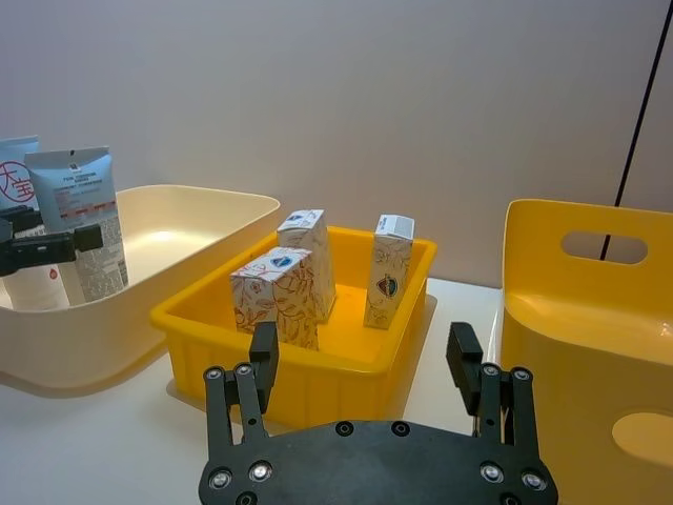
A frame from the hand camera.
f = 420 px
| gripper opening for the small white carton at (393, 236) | 3 cm |
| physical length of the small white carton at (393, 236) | 11 cm |
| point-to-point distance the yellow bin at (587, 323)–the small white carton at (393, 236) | 24 cm |
